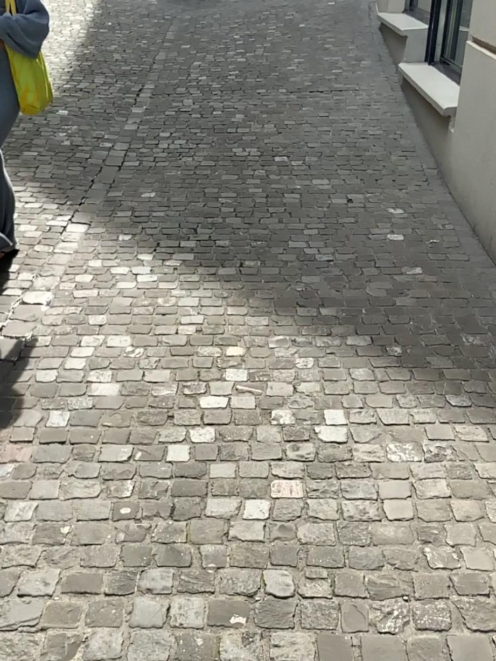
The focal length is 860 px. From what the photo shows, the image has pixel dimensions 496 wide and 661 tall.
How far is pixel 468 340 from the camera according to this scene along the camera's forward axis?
11.4 ft

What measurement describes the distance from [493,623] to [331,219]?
317cm

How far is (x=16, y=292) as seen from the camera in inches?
156

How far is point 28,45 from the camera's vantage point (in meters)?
3.82

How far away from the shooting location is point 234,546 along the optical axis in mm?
2291

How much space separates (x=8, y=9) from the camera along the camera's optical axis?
12.3ft

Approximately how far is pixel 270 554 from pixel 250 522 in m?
0.15

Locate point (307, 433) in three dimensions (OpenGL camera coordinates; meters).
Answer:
(0.20, -0.34, -2.83)

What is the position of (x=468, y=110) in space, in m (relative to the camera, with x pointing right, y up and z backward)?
(1.26, 1.25, -4.99)

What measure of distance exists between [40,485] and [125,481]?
0.25 m

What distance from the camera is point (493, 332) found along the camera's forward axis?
11.6 feet

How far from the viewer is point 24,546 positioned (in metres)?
2.28

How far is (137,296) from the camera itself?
3903 millimetres

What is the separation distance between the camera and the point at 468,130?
4971 millimetres

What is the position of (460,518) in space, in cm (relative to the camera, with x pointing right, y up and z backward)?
(60, -53, -240)

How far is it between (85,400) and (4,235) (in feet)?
4.01

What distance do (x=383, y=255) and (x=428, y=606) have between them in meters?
2.55

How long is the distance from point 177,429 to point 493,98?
269 cm
